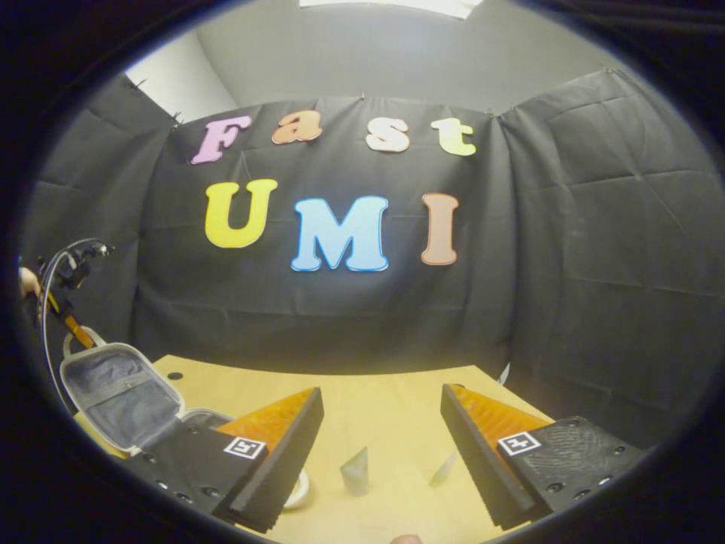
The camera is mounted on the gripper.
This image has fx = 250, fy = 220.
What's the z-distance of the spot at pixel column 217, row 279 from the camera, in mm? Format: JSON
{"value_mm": 801}
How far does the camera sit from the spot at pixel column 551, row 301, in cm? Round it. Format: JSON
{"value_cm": 64}
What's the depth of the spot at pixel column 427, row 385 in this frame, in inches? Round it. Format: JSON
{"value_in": 24}
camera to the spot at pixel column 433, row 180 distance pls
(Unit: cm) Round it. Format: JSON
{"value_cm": 84}
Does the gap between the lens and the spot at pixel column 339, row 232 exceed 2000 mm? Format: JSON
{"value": false}
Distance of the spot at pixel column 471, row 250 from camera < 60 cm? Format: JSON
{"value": false}
